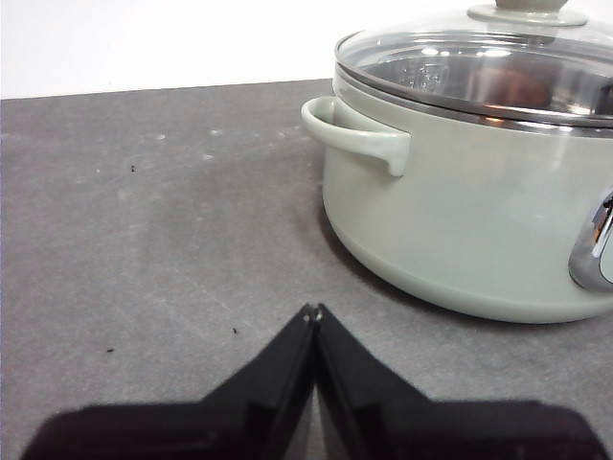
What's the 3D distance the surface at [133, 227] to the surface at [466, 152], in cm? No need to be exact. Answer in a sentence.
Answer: The straight-line distance between the surface at [133, 227] and the surface at [466, 152] is 27 centimeters.
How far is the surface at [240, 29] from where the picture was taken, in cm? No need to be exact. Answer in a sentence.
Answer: As far as I can tell, the surface at [240, 29] is 67 centimeters from the camera.
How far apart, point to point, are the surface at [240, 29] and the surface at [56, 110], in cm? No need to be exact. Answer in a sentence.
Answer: The vector from the surface at [240, 29] to the surface at [56, 110] has a length of 29 centimeters.
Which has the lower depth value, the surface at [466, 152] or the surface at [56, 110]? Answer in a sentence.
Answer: Of the surface at [56, 110] and the surface at [466, 152], the one nearer the lens is the surface at [466, 152].
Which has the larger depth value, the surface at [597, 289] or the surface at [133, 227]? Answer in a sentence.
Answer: Given the surface at [597, 289] and the surface at [133, 227], the farther one from the lens is the surface at [133, 227].
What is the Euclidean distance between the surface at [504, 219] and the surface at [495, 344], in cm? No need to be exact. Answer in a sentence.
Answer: The direct distance between the surface at [504, 219] and the surface at [495, 344] works out to 9 centimeters.
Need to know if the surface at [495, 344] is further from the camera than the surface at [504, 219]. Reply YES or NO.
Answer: YES
